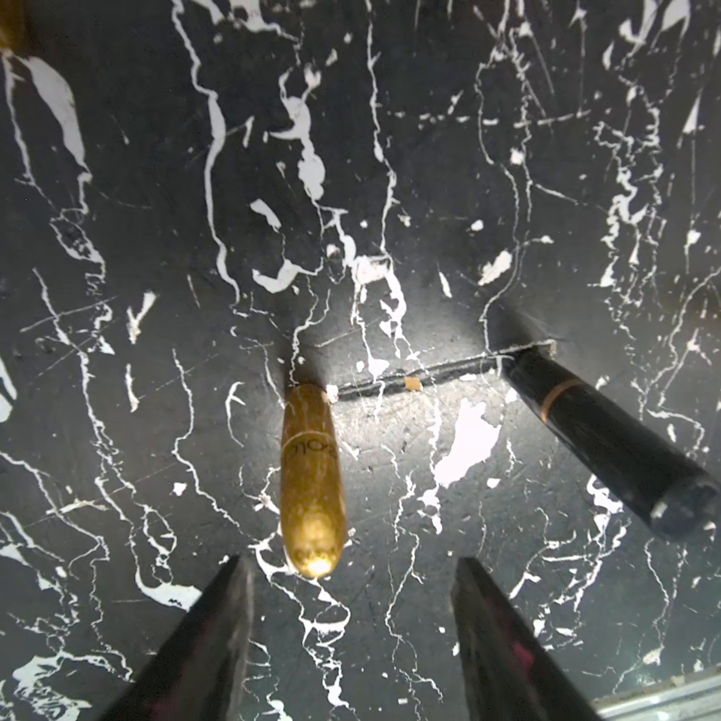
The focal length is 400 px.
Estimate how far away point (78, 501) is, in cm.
16.4
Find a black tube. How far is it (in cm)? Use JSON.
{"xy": [644, 471], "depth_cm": 10.4}
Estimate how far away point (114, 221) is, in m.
0.130
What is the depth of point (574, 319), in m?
0.165
